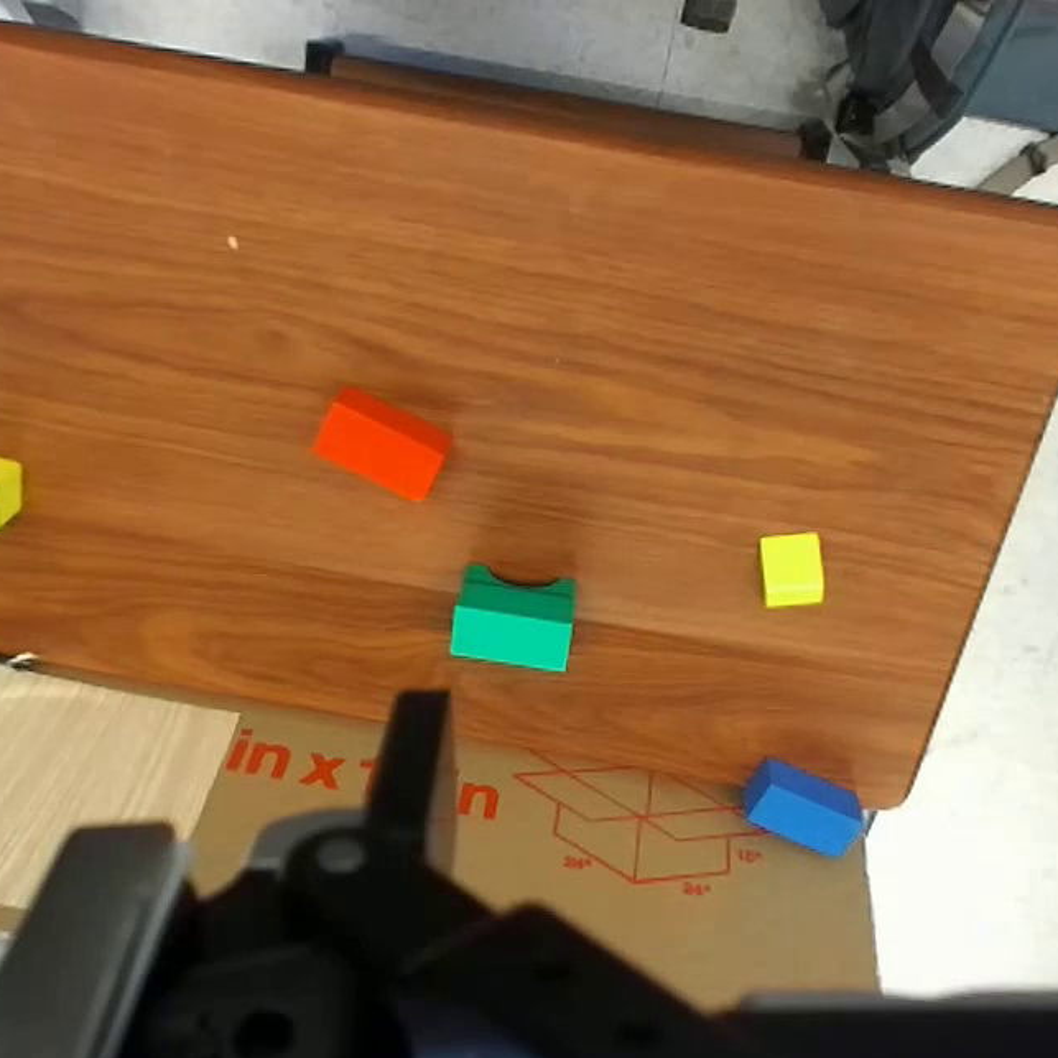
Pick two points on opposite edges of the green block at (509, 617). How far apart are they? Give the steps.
Physical size ≈ 5.9 cm
Edges: (454, 608), (571, 627)
Size in the image = √((571 - 454)² + (627 - 608)²) = 119 px
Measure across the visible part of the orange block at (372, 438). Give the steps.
Physical size ≈ 6.1 cm
Edges: (328, 416), (438, 471)
Size in the image = √((438 - 328)² + (471 - 416)²) = 123 px
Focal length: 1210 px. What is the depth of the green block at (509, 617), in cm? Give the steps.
Depth = focal length · physical size / size in the image = 1210 · 5.9 / 119 = 60.0 cm
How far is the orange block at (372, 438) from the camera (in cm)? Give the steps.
Depth = focal length · physical size / size in the image = 1210 · 6.1 / 123 = 60.0 cm
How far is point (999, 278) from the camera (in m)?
0.555
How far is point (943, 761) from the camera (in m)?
1.531
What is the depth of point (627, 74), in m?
1.184
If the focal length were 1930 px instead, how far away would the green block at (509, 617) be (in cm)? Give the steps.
Depth = focal length · physical size / size in the image = 1930 · 5.9 / 119 = 95.7 cm
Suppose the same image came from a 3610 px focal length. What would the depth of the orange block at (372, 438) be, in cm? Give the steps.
Depth = focal length · physical size / size in the image = 3610 · 6.1 / 123 = 179.0 cm
